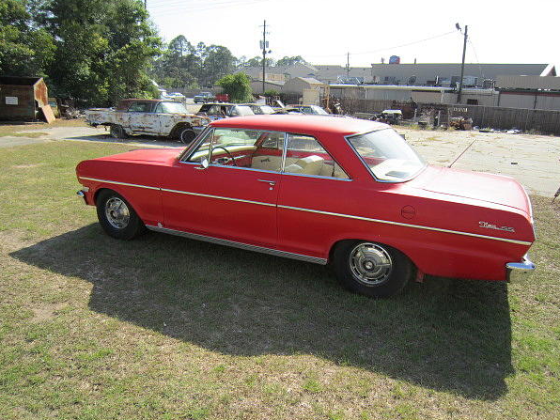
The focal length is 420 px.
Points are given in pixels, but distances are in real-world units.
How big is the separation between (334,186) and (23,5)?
27.8 metres

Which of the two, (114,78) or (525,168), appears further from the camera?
(114,78)

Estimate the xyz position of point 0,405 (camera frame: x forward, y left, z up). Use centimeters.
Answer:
(252, 166, -116)

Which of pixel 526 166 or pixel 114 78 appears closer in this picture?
pixel 526 166

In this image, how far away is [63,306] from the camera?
11.8 feet

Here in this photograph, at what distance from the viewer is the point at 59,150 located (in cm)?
1183

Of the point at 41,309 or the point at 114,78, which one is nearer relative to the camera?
the point at 41,309

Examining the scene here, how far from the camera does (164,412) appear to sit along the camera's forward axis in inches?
98.0

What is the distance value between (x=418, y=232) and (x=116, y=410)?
8.31 feet

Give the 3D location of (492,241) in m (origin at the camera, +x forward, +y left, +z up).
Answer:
(3.26, -1.67, -0.24)

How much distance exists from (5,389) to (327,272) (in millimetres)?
2848

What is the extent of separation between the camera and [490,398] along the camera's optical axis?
2638 millimetres

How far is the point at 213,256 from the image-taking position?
4.71 m

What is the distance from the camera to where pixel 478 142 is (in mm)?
20651

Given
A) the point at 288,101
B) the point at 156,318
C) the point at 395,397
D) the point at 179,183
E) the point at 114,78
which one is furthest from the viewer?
the point at 288,101

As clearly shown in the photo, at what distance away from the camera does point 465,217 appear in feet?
10.9

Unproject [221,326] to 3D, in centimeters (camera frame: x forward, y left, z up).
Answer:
(339, 47, -94)

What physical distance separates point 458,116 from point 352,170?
32.9 m

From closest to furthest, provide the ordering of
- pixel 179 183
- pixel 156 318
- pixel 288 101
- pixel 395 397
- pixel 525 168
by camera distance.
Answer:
pixel 395 397
pixel 156 318
pixel 179 183
pixel 525 168
pixel 288 101

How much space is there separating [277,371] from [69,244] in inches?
129

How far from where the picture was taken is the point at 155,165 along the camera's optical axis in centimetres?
467

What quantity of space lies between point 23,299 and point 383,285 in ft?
10.4

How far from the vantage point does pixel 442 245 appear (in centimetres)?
342
